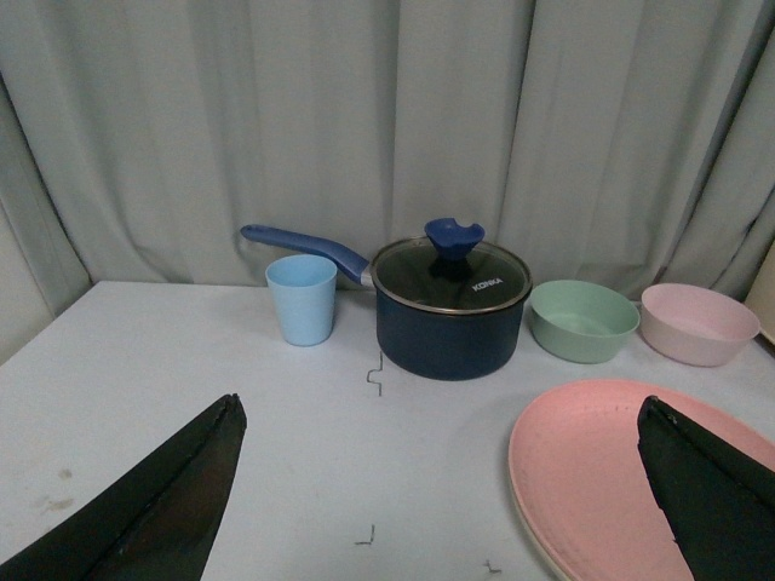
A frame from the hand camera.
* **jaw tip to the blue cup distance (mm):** 428
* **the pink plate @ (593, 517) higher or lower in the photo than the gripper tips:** lower
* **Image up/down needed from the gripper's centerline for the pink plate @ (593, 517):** down
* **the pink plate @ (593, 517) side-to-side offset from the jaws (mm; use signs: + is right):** 146
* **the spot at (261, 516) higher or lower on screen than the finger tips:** lower
